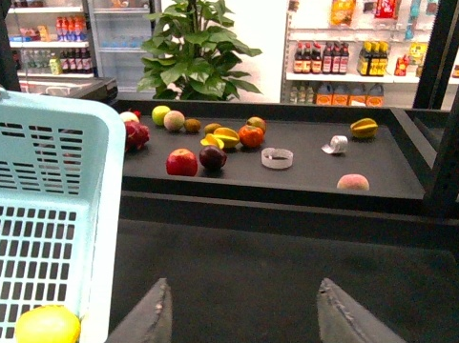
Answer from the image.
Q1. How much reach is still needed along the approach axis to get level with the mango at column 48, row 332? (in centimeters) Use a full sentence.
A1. Counting only the direction the gripper points, the mango at column 48, row 332 is ahead of the jaw tips by 19.5cm.

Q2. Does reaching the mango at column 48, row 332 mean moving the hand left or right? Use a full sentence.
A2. The side of the gripper that the mango at column 48, row 332 is on is the left.

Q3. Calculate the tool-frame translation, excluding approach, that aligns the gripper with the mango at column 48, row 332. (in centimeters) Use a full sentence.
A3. It's 17.1cm to the left and 24.2cm down in the gripper's frame.

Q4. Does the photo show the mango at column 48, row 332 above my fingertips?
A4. No.

